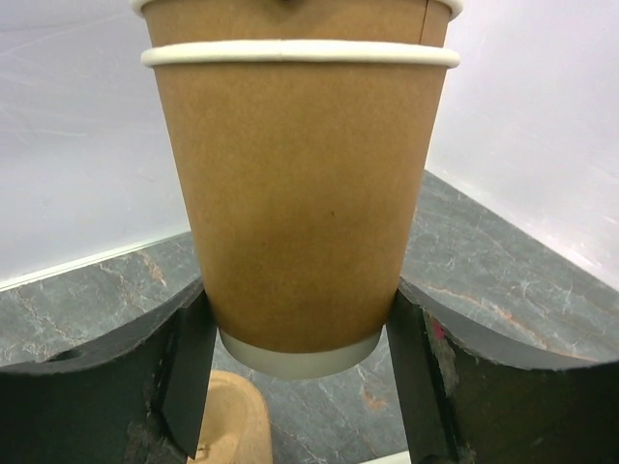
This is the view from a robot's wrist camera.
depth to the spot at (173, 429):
9.4 centimeters
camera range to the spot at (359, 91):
7.8 centimeters
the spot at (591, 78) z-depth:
34.0 centimeters
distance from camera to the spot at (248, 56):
7.2 centimeters
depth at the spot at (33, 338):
31.9 centimeters
